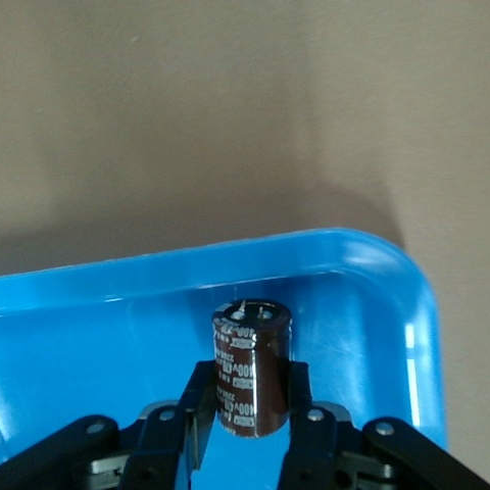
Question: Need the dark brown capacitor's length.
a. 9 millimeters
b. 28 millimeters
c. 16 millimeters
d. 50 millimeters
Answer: d

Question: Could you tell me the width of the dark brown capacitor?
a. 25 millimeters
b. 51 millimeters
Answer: a

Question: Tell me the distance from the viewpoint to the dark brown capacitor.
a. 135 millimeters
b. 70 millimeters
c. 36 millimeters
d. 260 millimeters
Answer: a

